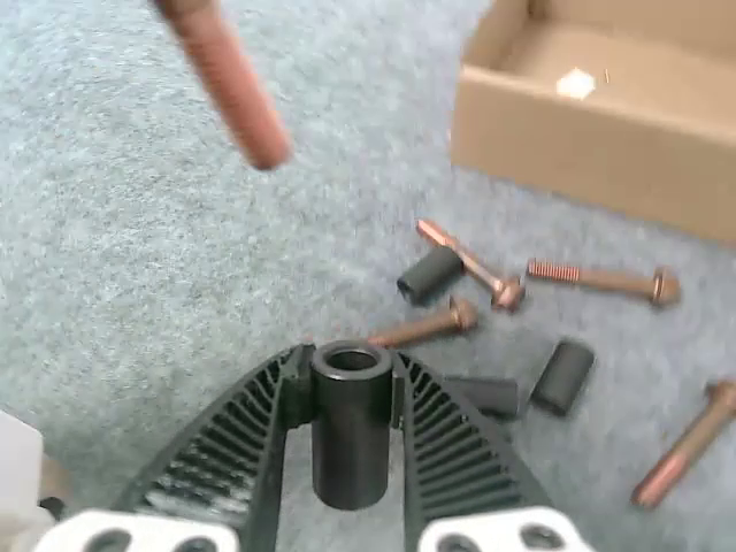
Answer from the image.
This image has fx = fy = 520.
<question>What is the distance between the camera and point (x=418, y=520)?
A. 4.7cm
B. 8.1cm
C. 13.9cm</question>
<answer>B.</answer>
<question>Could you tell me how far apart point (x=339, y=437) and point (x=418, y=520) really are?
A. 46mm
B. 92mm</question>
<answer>A.</answer>
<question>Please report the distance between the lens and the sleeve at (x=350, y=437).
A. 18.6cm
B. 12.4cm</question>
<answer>B.</answer>
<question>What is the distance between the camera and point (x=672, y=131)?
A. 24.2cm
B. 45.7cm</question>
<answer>A.</answer>
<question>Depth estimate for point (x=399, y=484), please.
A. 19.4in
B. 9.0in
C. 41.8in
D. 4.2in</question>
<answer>B.</answer>
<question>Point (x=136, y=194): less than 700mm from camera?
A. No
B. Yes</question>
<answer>B.</answer>
